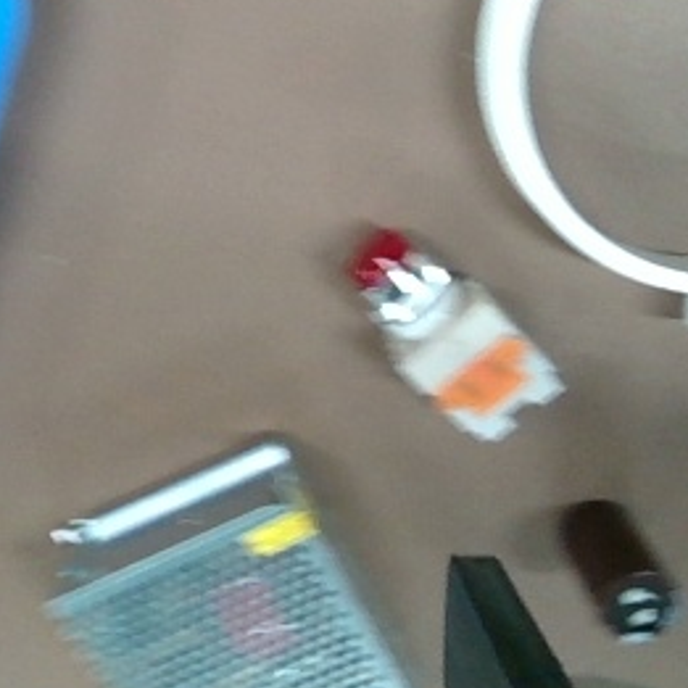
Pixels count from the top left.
What does the capacitor located at (636,597) measure across? Around 1.0 in.
Sanity check: how long is the capacitor located at (636,597) really? Around 2.1 in.
Camera-to-capacitor located at (636,597) range? Around 13.9 in.
